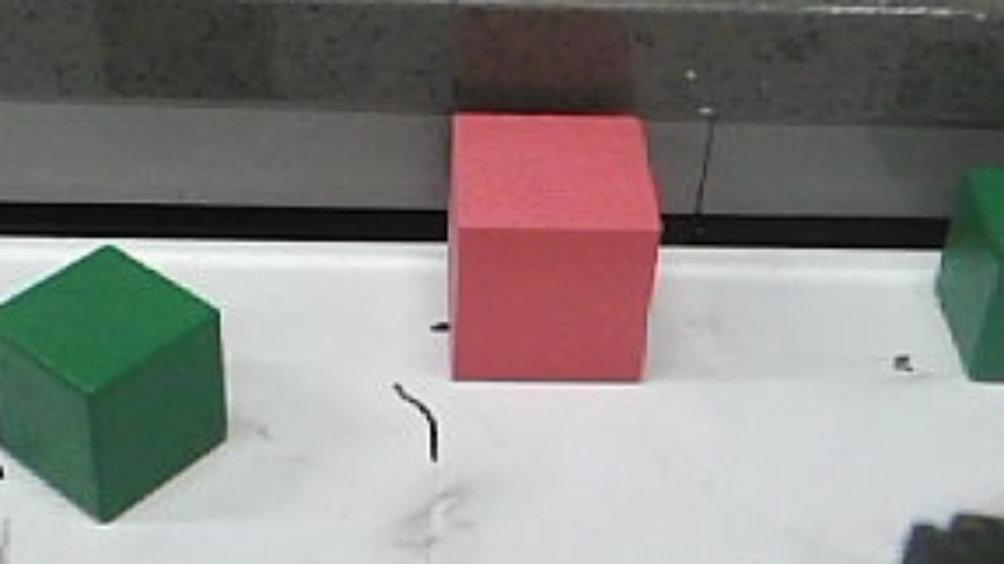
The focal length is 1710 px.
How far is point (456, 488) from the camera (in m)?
0.493
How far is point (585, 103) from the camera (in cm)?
55.3
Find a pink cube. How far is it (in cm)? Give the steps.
Location: (557, 222)
Opposite edges: (554, 117), (554, 380)
Apparent size = 380 − 117 = 263 px
Physical size ≈ 8.1 cm
Depth = focal length × physical size / apparent size = 1710 × 8.1 / 263 = 52.7 cm
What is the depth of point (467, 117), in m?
0.542
